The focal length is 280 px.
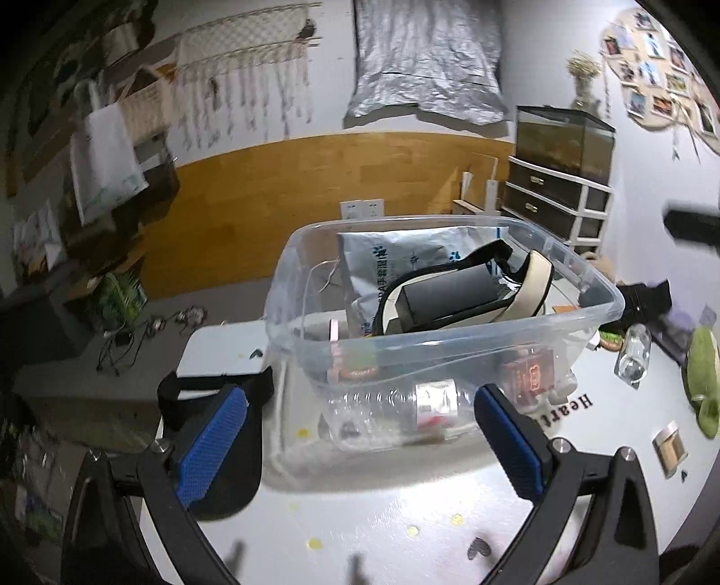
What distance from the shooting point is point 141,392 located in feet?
2.076

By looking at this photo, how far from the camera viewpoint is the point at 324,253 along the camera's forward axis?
0.393m

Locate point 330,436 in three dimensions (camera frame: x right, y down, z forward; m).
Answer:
(-0.036, 0.171, 0.341)

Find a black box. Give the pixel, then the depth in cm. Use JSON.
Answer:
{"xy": [450, 295], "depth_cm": 27.8}

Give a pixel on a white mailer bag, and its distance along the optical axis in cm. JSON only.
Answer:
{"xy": [395, 256], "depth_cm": 39.2}

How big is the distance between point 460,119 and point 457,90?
13.5cm

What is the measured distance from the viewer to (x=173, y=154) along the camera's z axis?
76.9 centimetres

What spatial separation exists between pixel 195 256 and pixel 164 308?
26.9 centimetres

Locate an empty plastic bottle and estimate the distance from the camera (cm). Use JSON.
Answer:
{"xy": [395, 410], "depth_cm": 28.9}

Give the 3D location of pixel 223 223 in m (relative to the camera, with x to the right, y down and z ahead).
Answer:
(-0.533, -0.336, 0.968)

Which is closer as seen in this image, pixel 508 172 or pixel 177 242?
pixel 508 172

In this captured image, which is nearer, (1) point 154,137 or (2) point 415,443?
(2) point 415,443

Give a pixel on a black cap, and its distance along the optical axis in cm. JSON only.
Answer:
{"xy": [241, 469], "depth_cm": 28.0}

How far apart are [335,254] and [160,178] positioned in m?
0.898

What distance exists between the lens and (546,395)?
356 mm

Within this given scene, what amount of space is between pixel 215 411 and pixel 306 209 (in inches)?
40.23

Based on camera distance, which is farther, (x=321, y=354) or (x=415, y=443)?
(x=415, y=443)

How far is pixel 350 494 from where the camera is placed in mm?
274

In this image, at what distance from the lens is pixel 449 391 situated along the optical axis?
1.007 feet

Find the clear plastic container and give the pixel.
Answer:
[450, 346]

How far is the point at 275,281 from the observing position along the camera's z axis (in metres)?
0.261

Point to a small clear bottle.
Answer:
(635,355)

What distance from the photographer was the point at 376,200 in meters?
1.030
